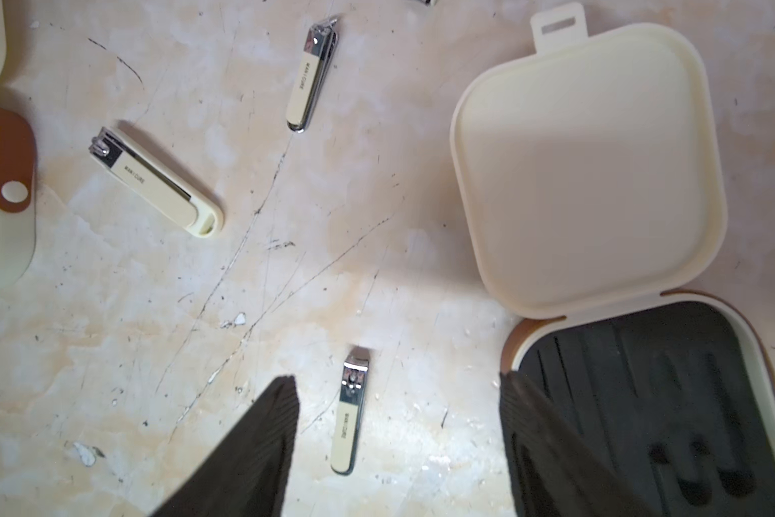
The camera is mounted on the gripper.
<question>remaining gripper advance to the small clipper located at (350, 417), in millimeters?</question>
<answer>50 millimeters.</answer>
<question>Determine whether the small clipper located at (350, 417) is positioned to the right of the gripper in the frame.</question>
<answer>No.</answer>
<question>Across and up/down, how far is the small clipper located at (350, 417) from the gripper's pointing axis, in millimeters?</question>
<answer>Left: 22 millimeters, then down: 78 millimeters.</answer>
